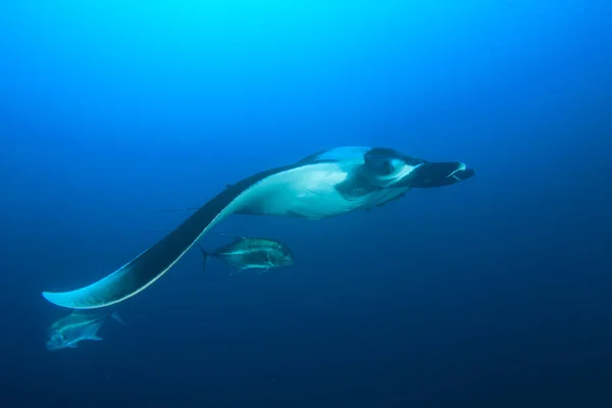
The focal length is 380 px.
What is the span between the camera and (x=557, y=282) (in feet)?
37.0

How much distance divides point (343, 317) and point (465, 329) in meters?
3.20

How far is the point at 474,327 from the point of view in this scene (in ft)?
31.1

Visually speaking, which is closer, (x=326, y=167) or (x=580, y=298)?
(x=326, y=167)

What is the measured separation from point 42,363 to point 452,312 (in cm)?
1142

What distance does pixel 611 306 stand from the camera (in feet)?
31.2

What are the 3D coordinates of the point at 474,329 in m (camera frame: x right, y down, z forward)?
(4.20, 3.13, 9.41)

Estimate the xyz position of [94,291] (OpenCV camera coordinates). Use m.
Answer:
(-0.75, 0.31, 1.35)

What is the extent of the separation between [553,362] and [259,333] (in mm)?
7222

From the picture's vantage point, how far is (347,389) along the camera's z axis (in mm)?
8047

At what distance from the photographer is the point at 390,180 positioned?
2.54 metres

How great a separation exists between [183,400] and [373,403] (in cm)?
420

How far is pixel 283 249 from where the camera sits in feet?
11.5

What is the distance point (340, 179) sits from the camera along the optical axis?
8.45ft

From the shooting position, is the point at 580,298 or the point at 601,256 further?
the point at 601,256

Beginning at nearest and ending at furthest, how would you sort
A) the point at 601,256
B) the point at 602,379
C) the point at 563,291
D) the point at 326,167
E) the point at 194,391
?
the point at 326,167, the point at 602,379, the point at 194,391, the point at 563,291, the point at 601,256

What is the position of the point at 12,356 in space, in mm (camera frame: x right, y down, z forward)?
(-8475, 4407, 10938)

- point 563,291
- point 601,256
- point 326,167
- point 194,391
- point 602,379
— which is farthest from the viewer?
point 601,256

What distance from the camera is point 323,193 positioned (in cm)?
267

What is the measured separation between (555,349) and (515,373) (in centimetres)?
135

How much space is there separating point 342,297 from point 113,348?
6.79 meters

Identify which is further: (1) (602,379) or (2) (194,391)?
(2) (194,391)

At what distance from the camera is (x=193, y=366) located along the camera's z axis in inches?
382
